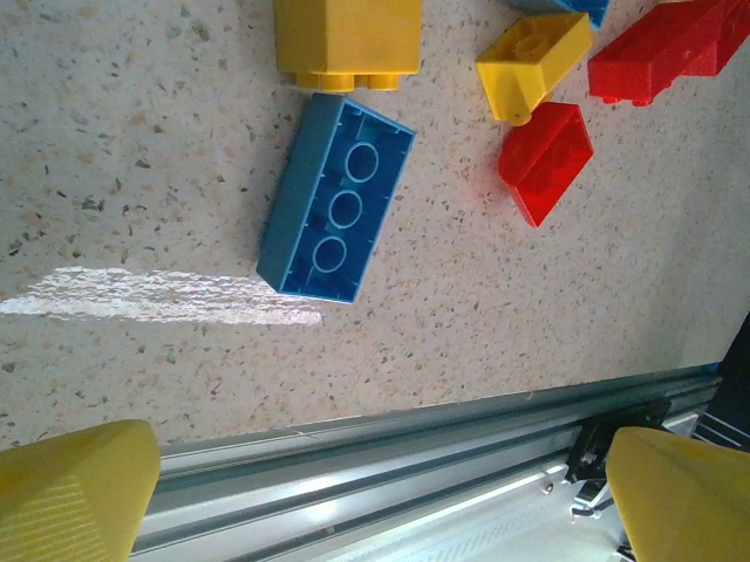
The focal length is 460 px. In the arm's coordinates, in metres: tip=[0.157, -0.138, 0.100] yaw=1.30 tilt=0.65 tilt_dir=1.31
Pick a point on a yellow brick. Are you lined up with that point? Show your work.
Yellow brick: pixel (348, 41)
Where the gripper would land if lowered straight down: (223, 284)
Offset right in the picture ≈ 0.033 m
Offset up in the picture ≈ 0.075 m
Picture right, in the arm's axes = (cos(yaw), sin(yaw)) = (cos(1.30), sin(1.30)) = (0.267, 0.964)
Picture up, in the arm's axes = (-sin(yaw), cos(yaw)) = (-0.964, 0.267)
Move = offset right × picture right + offset up × picture up = 0.033 × (0.267, 0.964) + 0.075 × (-0.964, 0.267) = (-0.063, 0.052) m
New position = tip + move = (0.157, -0.138) + (-0.063, 0.052) = (0.094, -0.086) m
Length of the move = √((-0.063)² + 0.052²) = 0.082 m
Lined up (within 0.02 m)? 0.082 ≥ 0.02, so no
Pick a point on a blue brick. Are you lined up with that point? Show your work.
Blue brick: pixel (335, 199)
Where the gripper would land if lowered straight down: (223, 284)
Offset right in the picture ≈ 0.037 m
Offset up in the picture ≈ 0.028 m
Picture right, in the arm's axes = (cos(yaw), sin(yaw)) = (cos(1.30), sin(1.30)) = (0.267, 0.964)
Picture up, in the arm's axes = (-sin(yaw), cos(yaw)) = (-0.964, 0.267)
Move = offset right × picture right + offset up × picture up = 0.037 × (0.267, 0.964) + 0.028 × (-0.964, 0.267) = (-0.017, 0.043) m
New position = tip + move = (0.157, -0.138) + (-0.017, 0.043) = (0.140, -0.095) m
Length of the move = √((-0.017)² + 0.043²) = 0.046 m
Lined up (within 0.02 m)? 0.046 ≥ 0.02, so no
